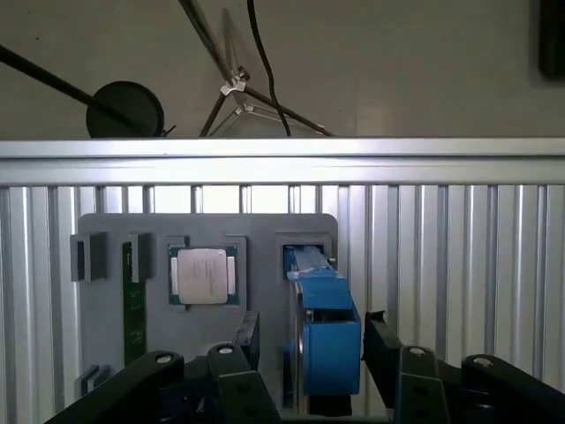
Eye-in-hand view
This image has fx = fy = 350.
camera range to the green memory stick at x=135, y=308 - 26.5cm
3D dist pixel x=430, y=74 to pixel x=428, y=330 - 102.0cm
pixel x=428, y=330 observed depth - 28.5cm
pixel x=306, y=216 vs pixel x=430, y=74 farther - pixel x=430, y=74
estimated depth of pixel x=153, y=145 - 28.9cm
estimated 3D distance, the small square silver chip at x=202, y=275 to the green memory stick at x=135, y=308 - 5.7cm
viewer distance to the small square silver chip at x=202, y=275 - 26.6cm
